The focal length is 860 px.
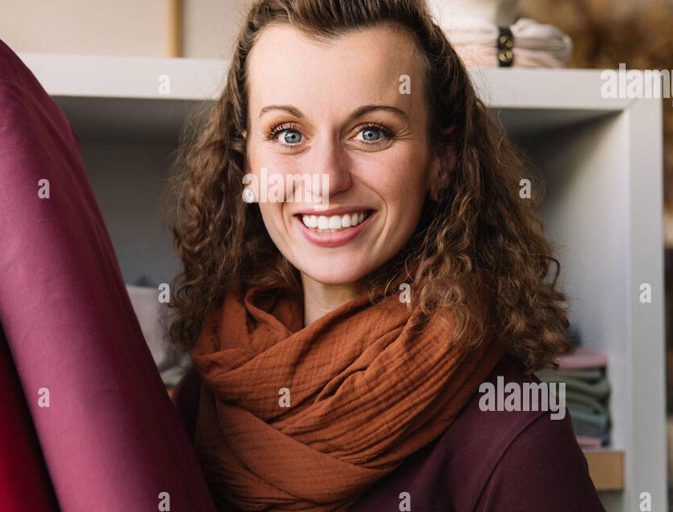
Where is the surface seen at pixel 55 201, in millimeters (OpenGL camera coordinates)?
(-134, 26, -402)

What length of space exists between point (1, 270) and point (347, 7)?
0.30 metres

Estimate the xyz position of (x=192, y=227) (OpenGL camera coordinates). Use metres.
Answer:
(-0.13, 0.02, -0.75)

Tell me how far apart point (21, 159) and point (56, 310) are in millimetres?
79

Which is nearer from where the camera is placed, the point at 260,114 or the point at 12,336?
the point at 12,336

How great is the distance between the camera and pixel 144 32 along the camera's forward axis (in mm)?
1172

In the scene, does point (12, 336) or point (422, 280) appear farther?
point (422, 280)

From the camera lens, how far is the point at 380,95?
0.57m

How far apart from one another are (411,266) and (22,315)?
32 centimetres

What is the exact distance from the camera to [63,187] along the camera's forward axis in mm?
430

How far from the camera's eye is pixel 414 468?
0.60m

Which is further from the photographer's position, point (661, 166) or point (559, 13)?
point (559, 13)

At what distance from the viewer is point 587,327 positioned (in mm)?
908

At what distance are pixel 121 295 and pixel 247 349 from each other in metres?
0.15

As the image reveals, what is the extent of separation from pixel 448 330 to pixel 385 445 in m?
0.09

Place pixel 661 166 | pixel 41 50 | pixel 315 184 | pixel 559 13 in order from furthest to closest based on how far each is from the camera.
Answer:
pixel 559 13
pixel 41 50
pixel 661 166
pixel 315 184

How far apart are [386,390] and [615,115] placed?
17.0 inches

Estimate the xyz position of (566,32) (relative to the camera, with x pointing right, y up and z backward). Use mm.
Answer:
(376, 366, -1419)

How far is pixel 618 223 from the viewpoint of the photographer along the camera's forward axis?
0.85 m

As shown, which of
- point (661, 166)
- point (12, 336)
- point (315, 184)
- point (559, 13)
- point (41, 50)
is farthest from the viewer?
point (559, 13)

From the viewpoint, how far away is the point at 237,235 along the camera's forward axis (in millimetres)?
710

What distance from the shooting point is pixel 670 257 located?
1610mm

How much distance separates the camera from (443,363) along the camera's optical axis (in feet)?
1.89
